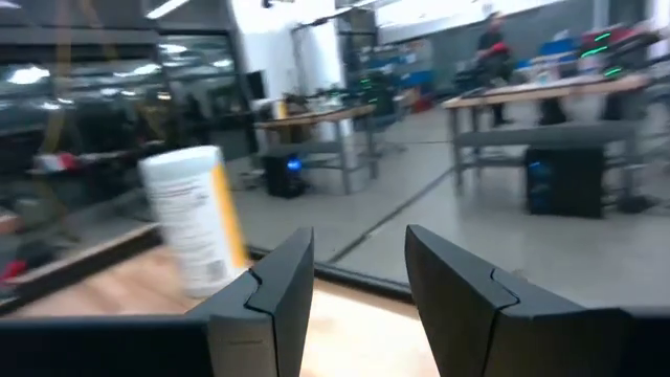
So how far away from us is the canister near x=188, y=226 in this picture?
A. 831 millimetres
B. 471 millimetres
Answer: B
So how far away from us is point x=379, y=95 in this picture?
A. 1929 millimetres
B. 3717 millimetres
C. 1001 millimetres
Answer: B
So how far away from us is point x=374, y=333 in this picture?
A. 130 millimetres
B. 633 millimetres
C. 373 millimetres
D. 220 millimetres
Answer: C
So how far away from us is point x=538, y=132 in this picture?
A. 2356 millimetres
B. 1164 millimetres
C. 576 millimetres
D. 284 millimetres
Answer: A
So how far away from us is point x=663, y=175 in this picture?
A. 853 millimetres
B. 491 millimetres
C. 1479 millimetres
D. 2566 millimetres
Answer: D
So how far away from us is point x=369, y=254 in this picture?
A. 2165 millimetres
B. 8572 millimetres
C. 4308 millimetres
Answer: A
